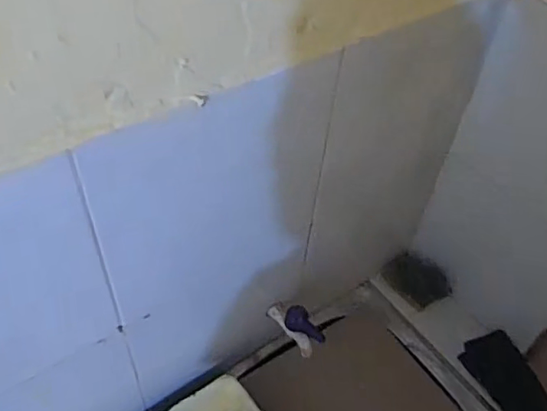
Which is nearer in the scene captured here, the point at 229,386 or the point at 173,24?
the point at 173,24

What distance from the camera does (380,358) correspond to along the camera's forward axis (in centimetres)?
97.7

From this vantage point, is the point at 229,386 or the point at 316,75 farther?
the point at 229,386

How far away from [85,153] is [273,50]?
196mm

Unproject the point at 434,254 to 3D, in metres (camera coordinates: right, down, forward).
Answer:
(0.302, 0.091, 0.994)

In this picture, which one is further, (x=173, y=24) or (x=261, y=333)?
(x=261, y=333)

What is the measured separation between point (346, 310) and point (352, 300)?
0.99 inches

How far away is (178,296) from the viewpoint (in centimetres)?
70.6

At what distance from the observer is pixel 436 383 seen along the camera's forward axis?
95.0 cm

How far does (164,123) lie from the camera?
478 millimetres

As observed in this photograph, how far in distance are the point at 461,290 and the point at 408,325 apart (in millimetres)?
116

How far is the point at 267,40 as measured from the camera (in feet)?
1.601

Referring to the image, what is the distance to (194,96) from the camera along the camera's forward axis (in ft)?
1.538

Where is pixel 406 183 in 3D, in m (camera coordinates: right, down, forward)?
(0.225, -0.037, 0.898)

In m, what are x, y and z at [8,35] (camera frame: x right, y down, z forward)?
(-0.177, -0.113, 0.352)

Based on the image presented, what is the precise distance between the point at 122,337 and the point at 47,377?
0.096 meters

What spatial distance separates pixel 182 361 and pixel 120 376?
10.0 centimetres

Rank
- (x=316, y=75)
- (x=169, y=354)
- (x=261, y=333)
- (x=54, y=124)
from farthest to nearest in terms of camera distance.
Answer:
1. (x=261, y=333)
2. (x=169, y=354)
3. (x=316, y=75)
4. (x=54, y=124)

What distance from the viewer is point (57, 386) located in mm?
660

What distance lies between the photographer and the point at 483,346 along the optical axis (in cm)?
95.3

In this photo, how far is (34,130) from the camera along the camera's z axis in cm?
40.1

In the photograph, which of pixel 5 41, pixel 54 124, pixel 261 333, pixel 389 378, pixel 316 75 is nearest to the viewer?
pixel 5 41

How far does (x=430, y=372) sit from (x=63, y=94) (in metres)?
0.809
